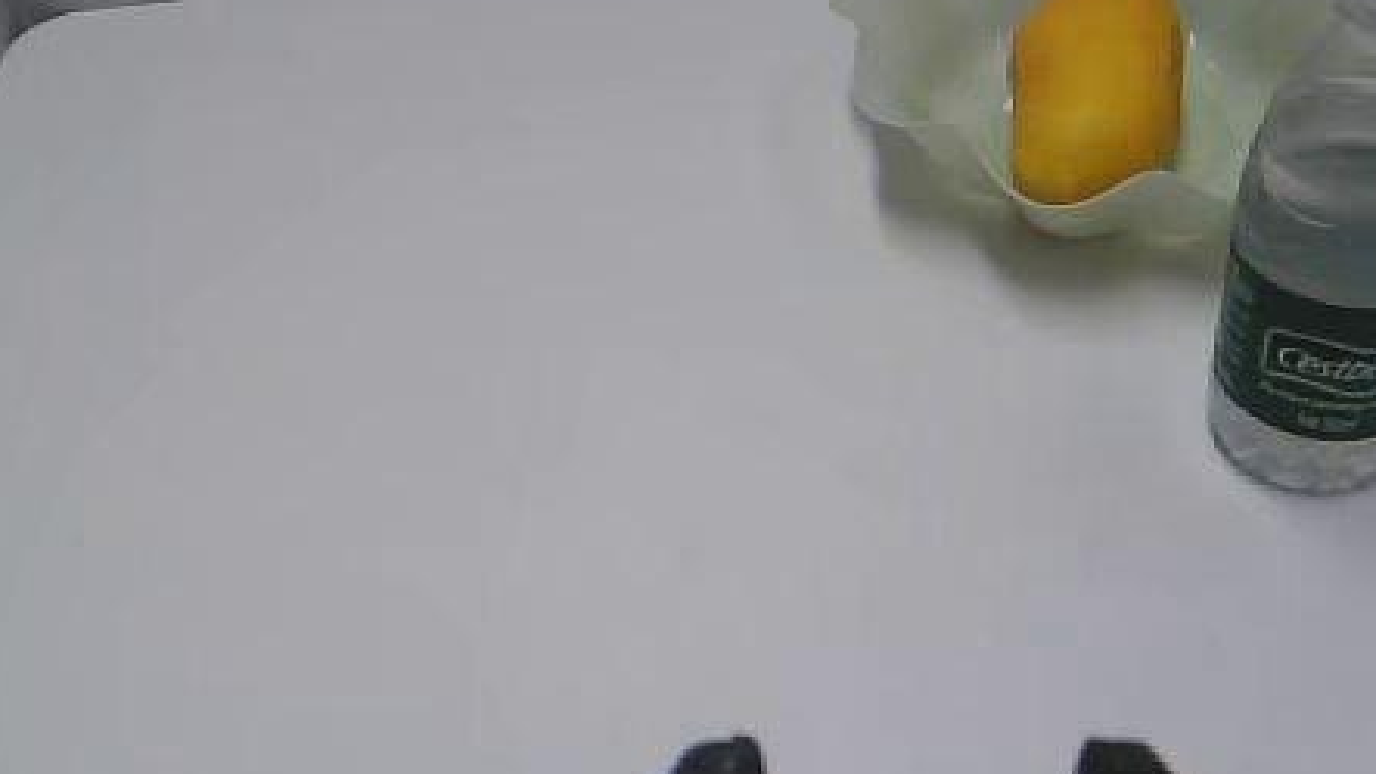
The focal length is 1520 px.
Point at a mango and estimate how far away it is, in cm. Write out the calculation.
Pixel: (1098, 60)
Opposite edges: (1014, 87), (1181, 87)
Size in the image = 1181 - 1014 = 167 px
Actual size: about 5.8 cm
Depth = focal length * actual size / size in the image = 1520 * 5.8 / 167 = 52.8 cm
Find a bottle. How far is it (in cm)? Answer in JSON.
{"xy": [1352, 225], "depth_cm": 38.9}
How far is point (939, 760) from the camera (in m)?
0.396
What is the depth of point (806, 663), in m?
0.419
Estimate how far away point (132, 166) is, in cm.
58.6
